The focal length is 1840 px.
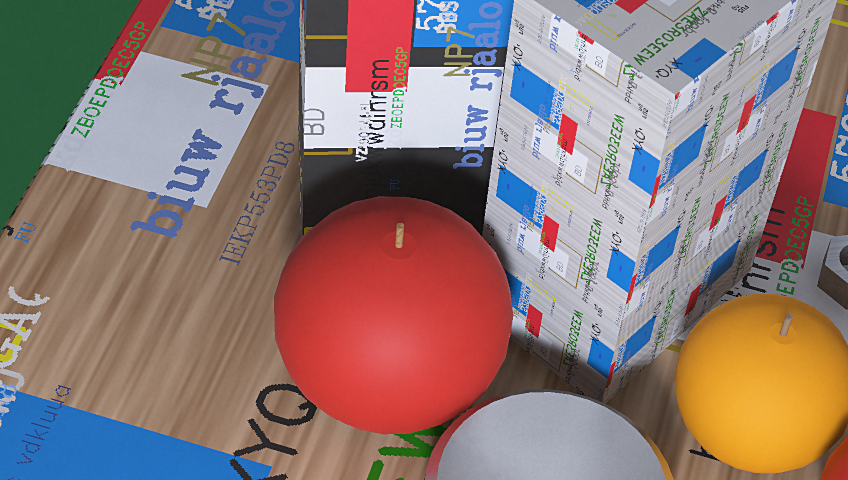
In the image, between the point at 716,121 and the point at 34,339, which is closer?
the point at 716,121

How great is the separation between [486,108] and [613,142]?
0.276 ft

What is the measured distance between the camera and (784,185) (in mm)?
750

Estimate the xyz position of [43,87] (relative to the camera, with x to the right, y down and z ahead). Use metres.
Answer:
(-0.329, -0.132, 1.589)

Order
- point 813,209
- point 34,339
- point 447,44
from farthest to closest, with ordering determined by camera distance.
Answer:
point 813,209 → point 34,339 → point 447,44

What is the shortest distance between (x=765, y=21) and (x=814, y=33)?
47mm

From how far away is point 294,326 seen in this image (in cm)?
62.1

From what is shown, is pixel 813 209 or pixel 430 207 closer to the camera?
pixel 430 207

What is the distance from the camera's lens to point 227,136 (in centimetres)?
74.8

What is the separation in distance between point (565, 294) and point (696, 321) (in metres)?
0.08

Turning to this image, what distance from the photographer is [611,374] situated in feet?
2.16

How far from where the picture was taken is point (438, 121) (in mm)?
657

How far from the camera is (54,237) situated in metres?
0.71

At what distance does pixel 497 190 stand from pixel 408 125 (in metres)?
0.04

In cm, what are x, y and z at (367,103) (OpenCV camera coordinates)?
(-2.0, -4.8, 64.7)

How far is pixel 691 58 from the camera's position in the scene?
0.56 meters

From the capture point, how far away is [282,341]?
2.067 ft

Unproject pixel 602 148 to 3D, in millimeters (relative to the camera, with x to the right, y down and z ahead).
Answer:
(57, -29, 585)

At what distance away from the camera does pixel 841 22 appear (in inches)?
32.02

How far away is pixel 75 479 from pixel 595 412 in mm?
182

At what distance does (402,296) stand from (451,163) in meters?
0.08

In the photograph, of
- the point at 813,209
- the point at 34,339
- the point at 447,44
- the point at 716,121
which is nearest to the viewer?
the point at 716,121
